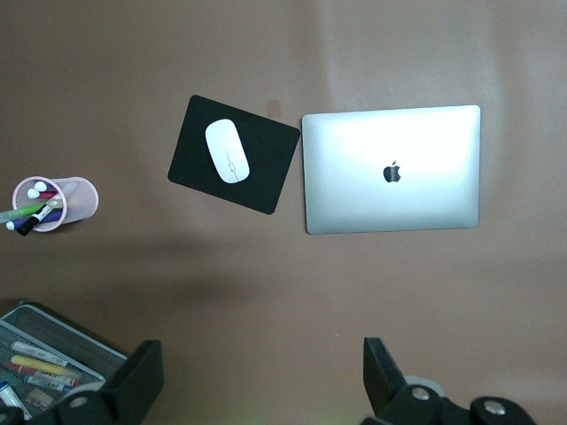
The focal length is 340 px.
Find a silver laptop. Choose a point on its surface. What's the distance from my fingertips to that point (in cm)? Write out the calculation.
Where the fingertips would meet: at (264, 346), depth ≈ 16.4 cm
Silver laptop: at (384, 170), depth ≈ 59.9 cm
Ahead = object depth - fingertip depth = 59.9 - 16.4 = 43.5 cm
Right of the fingertips ≈ 18.3 cm
Down from the fingertips ≈ -14.2 cm
Total distance = √(ahead² + right² + down²) = √(43.5² + 18.3² + (-14.2)²) = 49.3 cm
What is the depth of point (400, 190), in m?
0.60
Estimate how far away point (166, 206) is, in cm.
64.0
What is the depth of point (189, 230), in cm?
64.3
